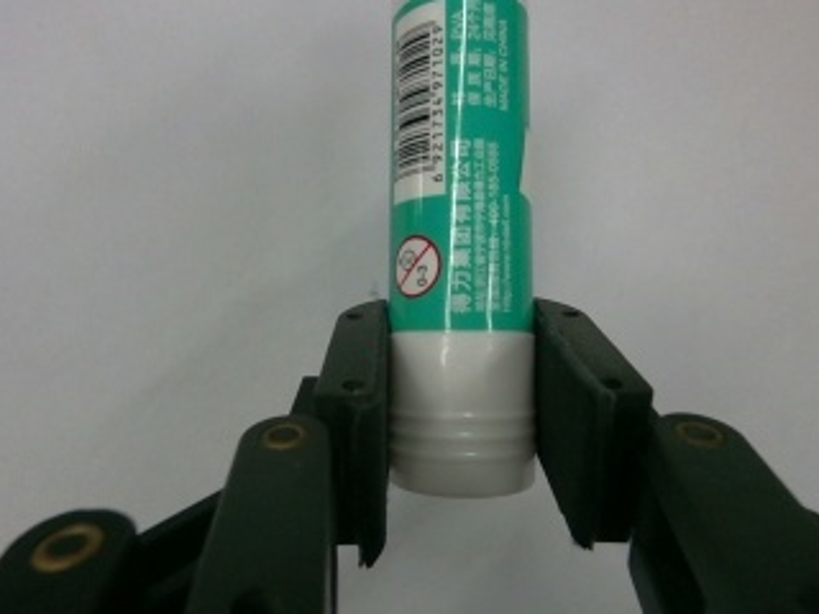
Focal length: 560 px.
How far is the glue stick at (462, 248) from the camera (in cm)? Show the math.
True span ≈ 1.9 cm
Opposite edges: (392, 248), (528, 248)
Span in pixels = 528 - 392 = 136 px
Distance from the camera = focal length * true span / span in pixels = 560 * 1.9 / 136 = 7.8 cm
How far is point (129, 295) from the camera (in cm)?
14.4
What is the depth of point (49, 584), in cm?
5.2
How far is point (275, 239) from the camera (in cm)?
14.7
